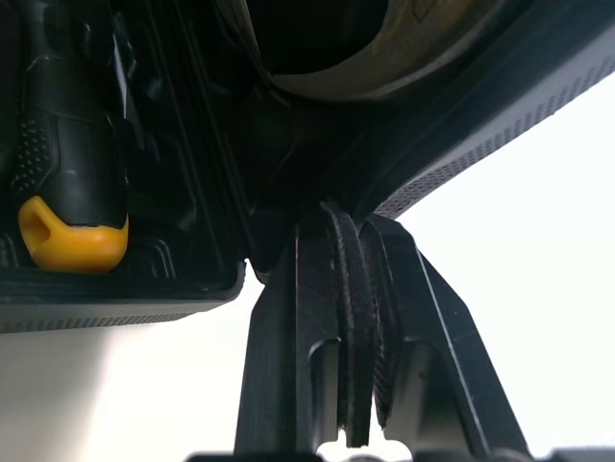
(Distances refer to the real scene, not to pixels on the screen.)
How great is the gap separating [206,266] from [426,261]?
0.071 m

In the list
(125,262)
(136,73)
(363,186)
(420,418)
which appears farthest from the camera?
(136,73)

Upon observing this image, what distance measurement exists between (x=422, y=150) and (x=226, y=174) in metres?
0.071

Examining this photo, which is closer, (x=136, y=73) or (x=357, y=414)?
(x=357, y=414)

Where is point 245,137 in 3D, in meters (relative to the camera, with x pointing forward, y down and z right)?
(0.121, -0.030, -0.019)

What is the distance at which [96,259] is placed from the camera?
3.69 inches

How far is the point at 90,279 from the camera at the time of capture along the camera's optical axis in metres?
0.085

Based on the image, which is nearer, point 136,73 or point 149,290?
point 149,290

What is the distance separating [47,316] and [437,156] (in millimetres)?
87

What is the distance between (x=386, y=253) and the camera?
6.7cm

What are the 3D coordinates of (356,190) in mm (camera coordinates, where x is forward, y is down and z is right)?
(84, -9, 11)

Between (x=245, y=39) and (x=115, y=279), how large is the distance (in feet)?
0.271

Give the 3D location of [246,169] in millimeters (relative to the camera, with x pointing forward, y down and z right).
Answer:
(121, -20, -19)

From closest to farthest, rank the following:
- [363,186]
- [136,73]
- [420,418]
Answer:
[420,418] < [363,186] < [136,73]

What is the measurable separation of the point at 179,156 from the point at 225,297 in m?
0.050

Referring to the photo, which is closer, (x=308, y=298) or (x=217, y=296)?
(x=308, y=298)

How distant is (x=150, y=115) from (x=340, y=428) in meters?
0.116

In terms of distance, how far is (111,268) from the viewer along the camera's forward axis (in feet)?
0.325

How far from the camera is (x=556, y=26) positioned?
6.4 cm

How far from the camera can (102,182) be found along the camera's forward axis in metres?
0.099

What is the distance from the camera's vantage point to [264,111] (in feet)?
0.387

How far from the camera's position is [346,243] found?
0.070 m

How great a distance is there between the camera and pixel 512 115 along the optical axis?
0.065 meters
